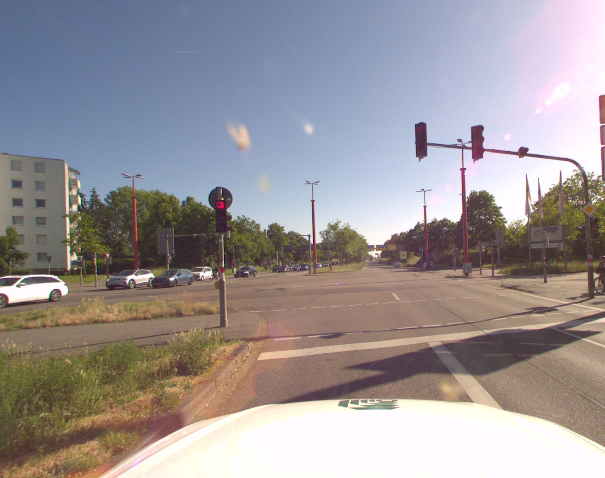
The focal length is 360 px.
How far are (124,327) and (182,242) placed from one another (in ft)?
198

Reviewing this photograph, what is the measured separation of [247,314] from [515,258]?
6541cm

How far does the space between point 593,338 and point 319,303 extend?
9.22 m

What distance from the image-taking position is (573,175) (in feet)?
118

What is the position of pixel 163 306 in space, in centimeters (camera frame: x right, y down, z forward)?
(-449, 226, 1300)

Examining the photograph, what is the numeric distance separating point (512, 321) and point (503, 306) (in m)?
3.33

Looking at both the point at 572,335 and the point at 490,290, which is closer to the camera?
the point at 572,335

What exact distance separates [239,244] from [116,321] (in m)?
69.7

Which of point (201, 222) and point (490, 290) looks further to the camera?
point (201, 222)

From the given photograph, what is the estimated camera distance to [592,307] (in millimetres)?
10008

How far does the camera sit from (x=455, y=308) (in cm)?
1108

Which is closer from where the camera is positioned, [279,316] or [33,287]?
[279,316]

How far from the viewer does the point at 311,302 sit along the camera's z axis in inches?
562

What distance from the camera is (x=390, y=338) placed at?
6980mm

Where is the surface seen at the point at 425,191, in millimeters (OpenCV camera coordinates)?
(19876, -7488, 56057)

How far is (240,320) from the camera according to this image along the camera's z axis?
10378mm

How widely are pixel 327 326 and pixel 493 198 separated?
65.2 meters

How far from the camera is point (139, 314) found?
12172mm

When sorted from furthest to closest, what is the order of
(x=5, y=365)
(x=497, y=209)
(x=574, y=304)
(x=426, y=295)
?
(x=497, y=209) > (x=426, y=295) > (x=574, y=304) > (x=5, y=365)

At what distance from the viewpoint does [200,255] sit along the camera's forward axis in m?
68.9

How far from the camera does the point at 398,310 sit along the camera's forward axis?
36.2 ft

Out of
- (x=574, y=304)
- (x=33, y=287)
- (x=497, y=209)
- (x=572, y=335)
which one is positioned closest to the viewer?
(x=572, y=335)

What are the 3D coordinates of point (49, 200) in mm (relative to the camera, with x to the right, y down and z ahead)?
(-38818, -5745, 65477)
